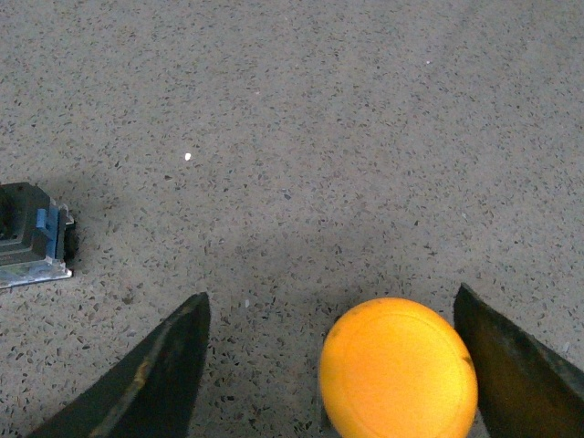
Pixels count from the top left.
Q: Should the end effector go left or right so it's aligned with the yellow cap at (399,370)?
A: right
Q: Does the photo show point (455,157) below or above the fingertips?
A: above
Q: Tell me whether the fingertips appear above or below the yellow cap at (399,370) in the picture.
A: above
